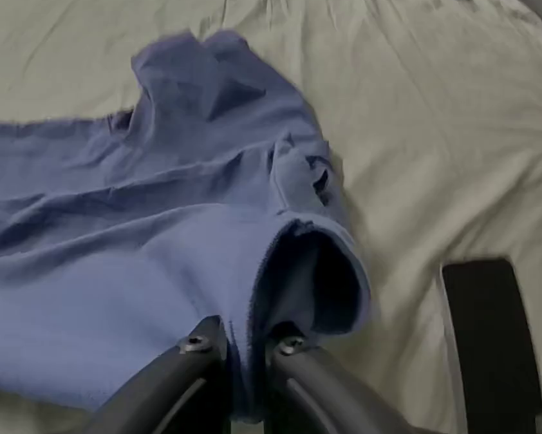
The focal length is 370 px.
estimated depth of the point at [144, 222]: 25.0 cm.
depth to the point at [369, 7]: 47.8 cm.
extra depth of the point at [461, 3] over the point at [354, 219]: 23.0 cm.
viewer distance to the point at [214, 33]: 40.9 cm.
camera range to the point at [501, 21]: 50.2 cm.
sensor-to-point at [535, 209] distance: 30.7 cm.
